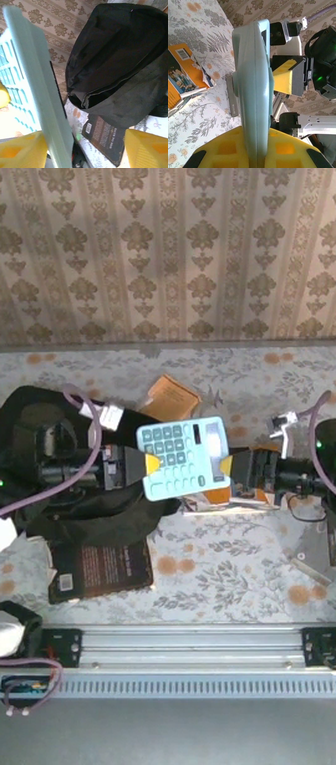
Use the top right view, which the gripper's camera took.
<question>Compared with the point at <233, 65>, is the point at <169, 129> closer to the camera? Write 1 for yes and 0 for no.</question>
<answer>1</answer>
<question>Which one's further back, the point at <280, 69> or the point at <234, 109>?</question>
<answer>point at <234, 109></answer>
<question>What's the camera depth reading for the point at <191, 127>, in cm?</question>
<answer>33.9</answer>
